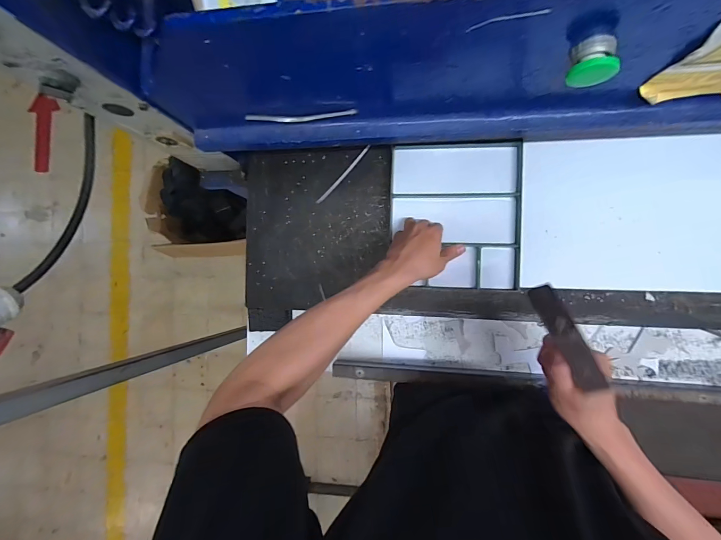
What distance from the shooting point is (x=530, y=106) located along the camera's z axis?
15.64 inches

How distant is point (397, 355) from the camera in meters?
0.590

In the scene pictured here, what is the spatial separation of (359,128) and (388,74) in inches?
3.59

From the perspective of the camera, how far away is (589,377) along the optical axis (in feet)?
0.949

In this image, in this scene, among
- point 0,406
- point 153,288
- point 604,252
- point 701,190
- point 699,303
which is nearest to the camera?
point 0,406

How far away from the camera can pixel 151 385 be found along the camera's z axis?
1.814 metres

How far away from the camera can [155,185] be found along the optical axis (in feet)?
4.665

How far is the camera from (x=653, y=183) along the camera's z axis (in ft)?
4.542

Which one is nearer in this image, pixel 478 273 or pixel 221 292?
pixel 478 273

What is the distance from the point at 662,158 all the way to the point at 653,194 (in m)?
0.153

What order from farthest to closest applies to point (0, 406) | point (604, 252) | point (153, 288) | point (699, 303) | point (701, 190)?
point (153, 288) → point (604, 252) → point (701, 190) → point (699, 303) → point (0, 406)

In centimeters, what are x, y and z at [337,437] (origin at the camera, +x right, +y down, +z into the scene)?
(-10.6, 78.8, 155.6)

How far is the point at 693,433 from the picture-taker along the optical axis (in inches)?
49.42

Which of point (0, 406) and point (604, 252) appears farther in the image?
point (604, 252)

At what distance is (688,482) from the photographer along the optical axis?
1.310 m

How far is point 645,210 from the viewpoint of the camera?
1.448 m

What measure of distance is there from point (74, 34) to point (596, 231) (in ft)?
6.366

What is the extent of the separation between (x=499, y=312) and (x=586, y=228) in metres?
1.451

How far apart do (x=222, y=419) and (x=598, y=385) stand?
12.74 inches

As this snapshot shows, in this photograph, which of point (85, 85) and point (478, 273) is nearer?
point (85, 85)

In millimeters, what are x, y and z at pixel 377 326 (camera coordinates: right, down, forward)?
(31, 103, 598)

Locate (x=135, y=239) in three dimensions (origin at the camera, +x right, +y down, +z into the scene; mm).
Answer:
(-1242, -166, 1827)

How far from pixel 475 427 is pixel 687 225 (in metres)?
1.626
